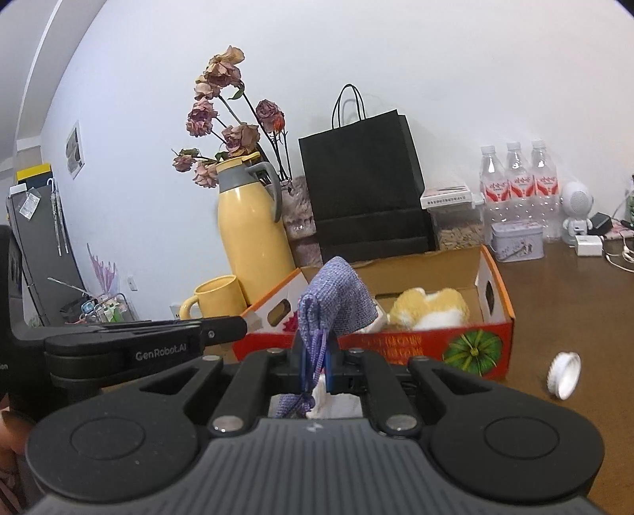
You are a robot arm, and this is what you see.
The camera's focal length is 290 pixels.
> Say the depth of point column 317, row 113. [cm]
69.7cm
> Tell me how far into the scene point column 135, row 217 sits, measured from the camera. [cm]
125.9cm
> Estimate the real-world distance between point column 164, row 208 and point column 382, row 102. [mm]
956mm
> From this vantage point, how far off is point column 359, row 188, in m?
0.614m
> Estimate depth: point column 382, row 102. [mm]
615mm
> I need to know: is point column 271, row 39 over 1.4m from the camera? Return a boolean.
false
